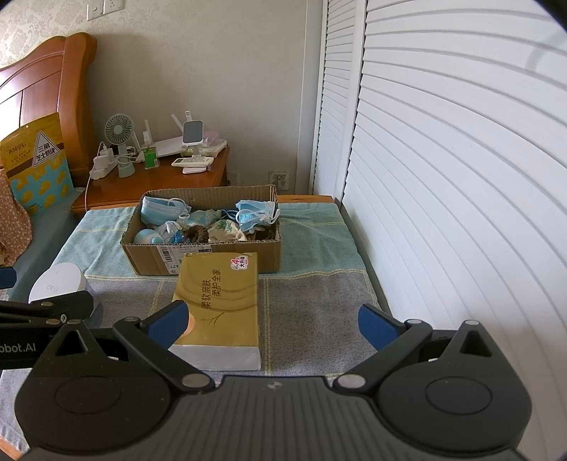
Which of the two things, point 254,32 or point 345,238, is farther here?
point 254,32

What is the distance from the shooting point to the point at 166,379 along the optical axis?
2.21 inches

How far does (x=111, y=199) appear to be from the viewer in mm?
658

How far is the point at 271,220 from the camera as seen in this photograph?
0.362m

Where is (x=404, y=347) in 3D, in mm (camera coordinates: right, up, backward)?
(39, -31, -69)

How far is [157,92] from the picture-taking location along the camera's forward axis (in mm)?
810

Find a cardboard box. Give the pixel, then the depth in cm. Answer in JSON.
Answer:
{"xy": [149, 262], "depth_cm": 35.0}

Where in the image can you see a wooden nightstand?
[152, 184]

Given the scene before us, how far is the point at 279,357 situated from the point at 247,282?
0.094 metres

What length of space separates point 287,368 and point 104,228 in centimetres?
44.3

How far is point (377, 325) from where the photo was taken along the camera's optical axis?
108 millimetres

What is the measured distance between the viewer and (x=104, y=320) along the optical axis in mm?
305

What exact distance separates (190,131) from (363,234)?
610mm

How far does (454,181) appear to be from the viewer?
7.99 inches

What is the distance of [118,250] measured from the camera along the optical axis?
0.414m

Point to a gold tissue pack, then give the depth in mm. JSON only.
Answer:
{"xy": [220, 301], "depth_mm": 268}

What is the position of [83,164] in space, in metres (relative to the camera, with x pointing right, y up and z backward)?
(-0.696, 0.288, -0.746)

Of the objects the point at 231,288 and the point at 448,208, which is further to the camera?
the point at 231,288

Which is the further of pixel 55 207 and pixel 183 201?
pixel 55 207

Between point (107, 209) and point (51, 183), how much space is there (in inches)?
17.40
